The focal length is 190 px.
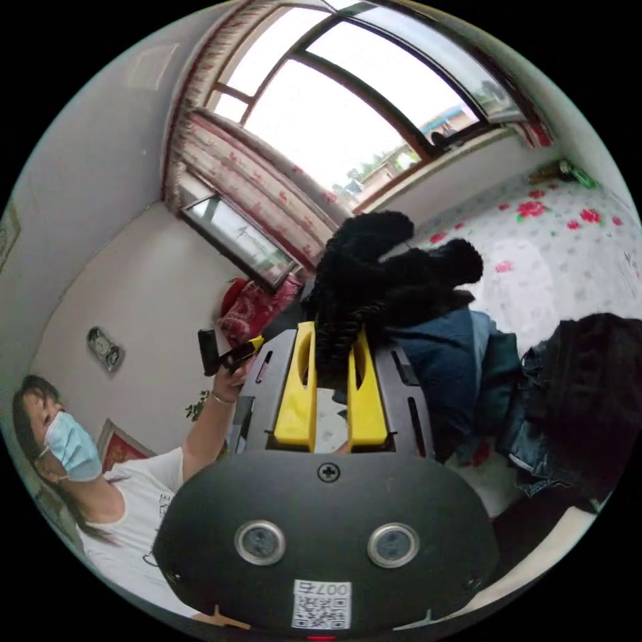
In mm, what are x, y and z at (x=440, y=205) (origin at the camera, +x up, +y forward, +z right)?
(896, 1032, 857)

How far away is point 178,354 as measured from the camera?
1748 millimetres

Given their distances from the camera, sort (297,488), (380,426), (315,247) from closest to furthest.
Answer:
(297,488) < (380,426) < (315,247)

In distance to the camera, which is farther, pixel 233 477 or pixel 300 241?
pixel 300 241

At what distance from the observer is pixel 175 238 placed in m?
1.90

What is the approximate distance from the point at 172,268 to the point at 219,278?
2.129 ft

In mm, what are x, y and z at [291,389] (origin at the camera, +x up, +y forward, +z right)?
(-25, 76, -13)

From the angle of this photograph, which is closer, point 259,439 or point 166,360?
point 259,439

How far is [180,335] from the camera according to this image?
180.5cm

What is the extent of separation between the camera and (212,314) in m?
2.04

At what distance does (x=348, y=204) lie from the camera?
1.52 meters

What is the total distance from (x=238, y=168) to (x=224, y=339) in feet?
5.96

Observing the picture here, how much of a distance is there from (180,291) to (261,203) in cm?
139.9

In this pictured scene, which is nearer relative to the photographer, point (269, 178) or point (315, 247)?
point (269, 178)

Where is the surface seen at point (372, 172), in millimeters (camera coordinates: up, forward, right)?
(1363, 1276, 434)

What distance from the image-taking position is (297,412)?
68mm

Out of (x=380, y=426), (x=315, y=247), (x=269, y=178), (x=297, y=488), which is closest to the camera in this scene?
(x=297, y=488)

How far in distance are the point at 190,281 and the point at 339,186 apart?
78.71 inches

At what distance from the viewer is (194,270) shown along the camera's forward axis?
6.582 feet

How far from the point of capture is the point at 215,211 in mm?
1807

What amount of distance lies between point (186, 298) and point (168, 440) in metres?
1.66

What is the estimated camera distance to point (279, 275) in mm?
2179

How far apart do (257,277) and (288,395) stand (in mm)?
2112
